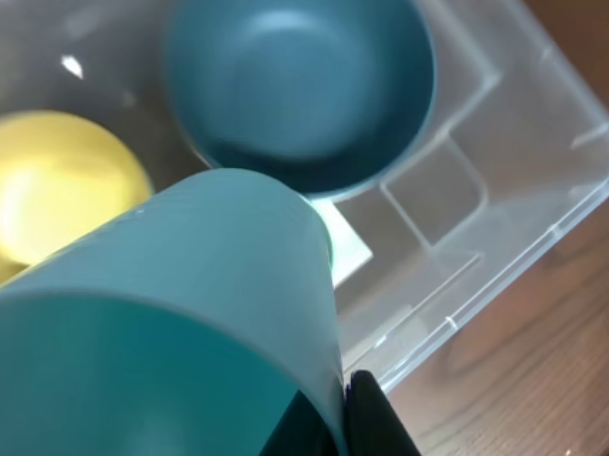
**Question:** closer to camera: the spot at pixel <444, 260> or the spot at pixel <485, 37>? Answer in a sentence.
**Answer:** The spot at pixel <485, 37> is closer to the camera.

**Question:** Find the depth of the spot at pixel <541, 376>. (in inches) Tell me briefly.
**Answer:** Approximately 14.9 inches.

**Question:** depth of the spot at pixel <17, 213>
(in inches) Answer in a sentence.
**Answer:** Its depth is about 12.7 inches.

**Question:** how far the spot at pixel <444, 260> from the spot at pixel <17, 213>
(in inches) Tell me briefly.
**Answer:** Straight line: 12.5 inches.

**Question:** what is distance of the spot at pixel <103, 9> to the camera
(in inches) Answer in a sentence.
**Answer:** It's about 14.7 inches away.

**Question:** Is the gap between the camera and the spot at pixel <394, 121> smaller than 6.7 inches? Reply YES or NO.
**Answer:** NO.

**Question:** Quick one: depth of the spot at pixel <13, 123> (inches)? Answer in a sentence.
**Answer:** The camera is 11.3 inches from the spot at pixel <13, 123>.

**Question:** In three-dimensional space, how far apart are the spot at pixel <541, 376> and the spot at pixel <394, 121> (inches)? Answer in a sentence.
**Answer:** They're about 9.8 inches apart.

